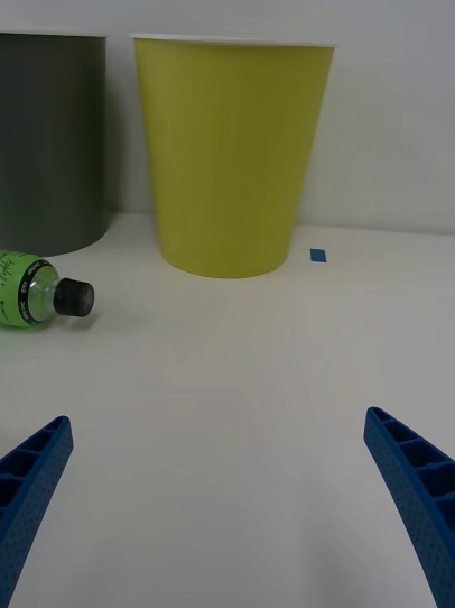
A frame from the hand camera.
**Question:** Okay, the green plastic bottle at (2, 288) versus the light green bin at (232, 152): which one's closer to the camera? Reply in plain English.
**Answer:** That would be the green plastic bottle.

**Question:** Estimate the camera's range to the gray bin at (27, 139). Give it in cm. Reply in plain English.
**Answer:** The camera is 42.8 centimeters from the gray bin at (27, 139).

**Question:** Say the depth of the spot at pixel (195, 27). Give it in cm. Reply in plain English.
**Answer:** Depth: 51.0 centimeters.

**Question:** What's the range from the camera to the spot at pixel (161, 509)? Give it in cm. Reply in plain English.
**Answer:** Its depth is about 24.6 centimeters.

